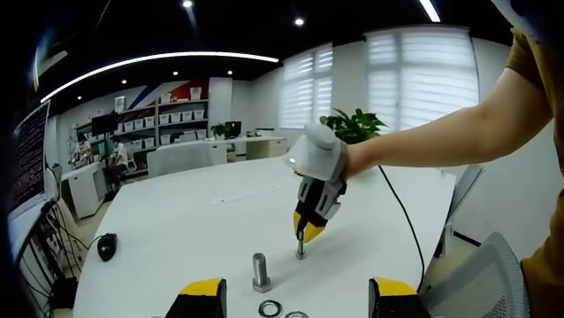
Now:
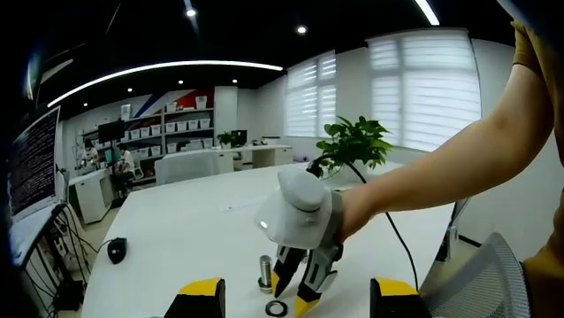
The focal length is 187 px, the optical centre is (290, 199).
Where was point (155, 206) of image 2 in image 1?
[147, 200]
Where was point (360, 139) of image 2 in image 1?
[356, 132]
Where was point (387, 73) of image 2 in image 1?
[385, 68]
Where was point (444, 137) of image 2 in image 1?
hidden
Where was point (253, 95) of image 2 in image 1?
[248, 86]
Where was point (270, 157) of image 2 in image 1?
[264, 148]
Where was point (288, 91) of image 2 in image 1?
[284, 83]
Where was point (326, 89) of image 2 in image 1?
[322, 82]
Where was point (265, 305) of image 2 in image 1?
[259, 305]
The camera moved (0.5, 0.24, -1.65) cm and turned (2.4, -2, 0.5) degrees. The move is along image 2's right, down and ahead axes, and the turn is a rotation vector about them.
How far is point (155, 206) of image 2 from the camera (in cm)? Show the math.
Match in image 1: (147, 200)
Lens distortion: too large to triangulate
Depth by eye ≈ 62.7 cm
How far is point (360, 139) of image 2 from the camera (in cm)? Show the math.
Match in image 1: (356, 132)
Lens distortion: too large to triangulate
Depth by eye ≈ 87.3 cm
